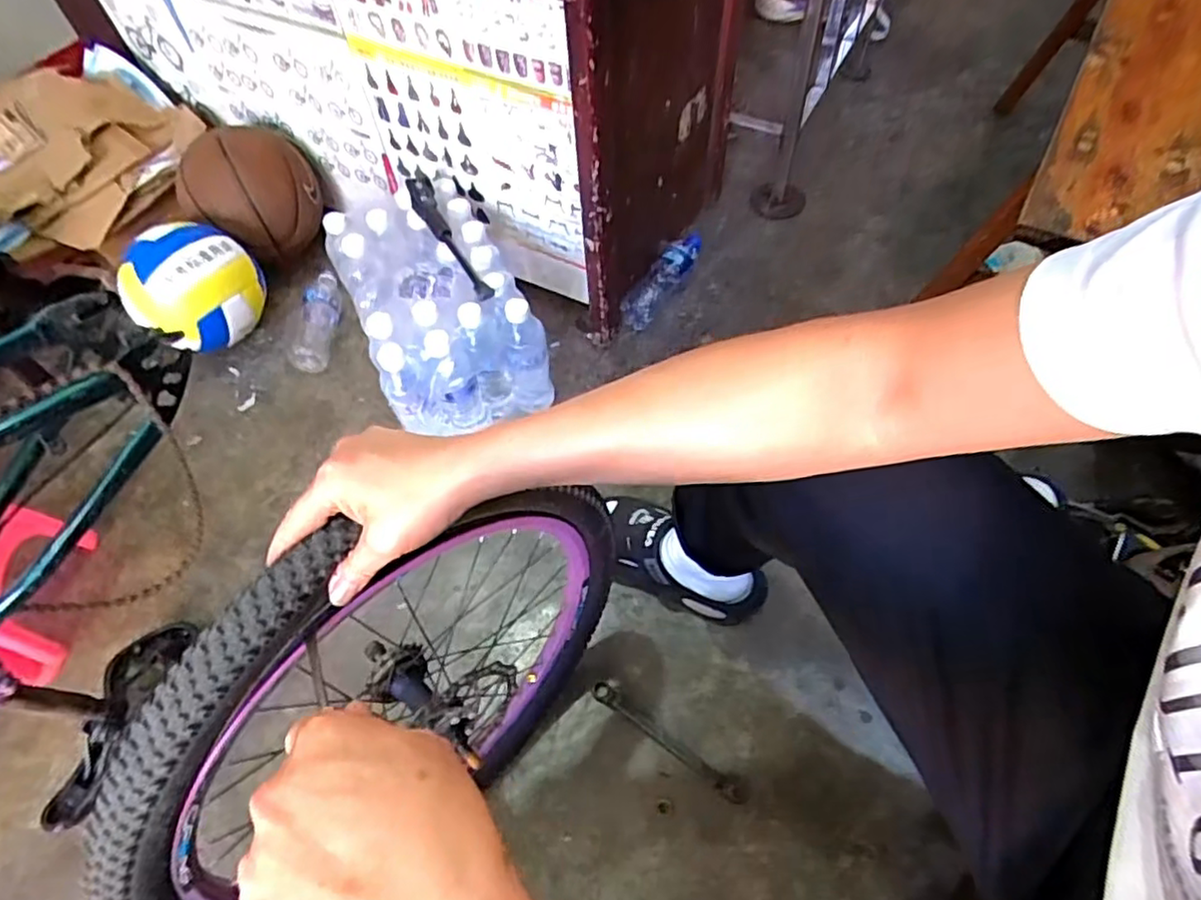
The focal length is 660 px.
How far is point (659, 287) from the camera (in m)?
1.146
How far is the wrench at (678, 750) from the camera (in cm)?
79.1
